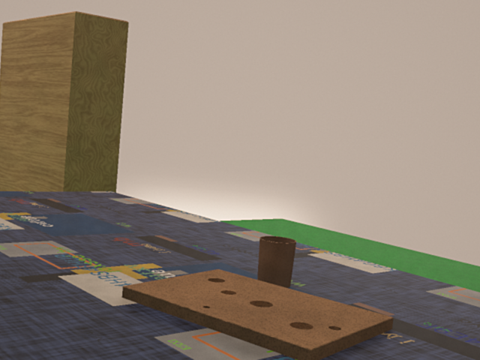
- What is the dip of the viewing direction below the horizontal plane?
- roughly 5 degrees
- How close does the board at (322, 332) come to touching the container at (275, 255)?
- roughly 1.7 cm
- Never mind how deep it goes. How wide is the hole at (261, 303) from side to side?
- roughly 1.9 cm
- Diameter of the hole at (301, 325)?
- roughly 1.7 cm
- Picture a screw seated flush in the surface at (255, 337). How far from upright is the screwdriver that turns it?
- roughly 90 degrees
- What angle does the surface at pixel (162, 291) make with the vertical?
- roughly 90 degrees
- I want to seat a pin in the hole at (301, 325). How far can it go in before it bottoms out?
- roughly 0.4 cm
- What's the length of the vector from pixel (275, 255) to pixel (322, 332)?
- roughly 15.8 cm
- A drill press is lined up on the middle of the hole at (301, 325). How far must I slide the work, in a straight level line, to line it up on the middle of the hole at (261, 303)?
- roughly 5.7 cm
